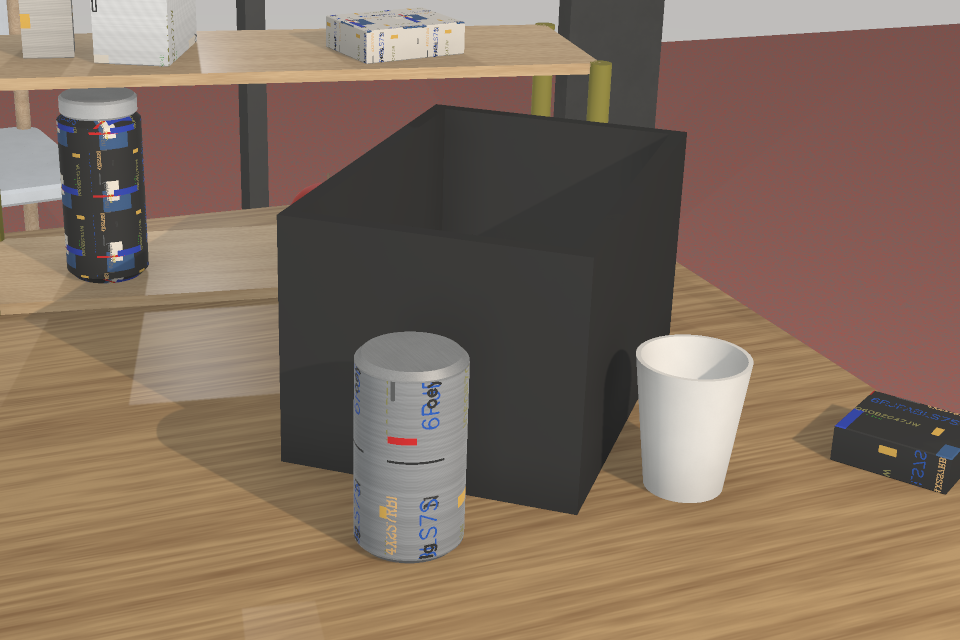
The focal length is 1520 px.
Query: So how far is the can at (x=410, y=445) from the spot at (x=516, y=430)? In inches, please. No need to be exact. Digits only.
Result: 4
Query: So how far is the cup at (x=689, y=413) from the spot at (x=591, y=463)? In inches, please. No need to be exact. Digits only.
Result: 3
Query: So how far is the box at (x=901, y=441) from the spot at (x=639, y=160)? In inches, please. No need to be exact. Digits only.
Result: 12
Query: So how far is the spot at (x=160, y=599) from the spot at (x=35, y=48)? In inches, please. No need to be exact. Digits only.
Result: 22
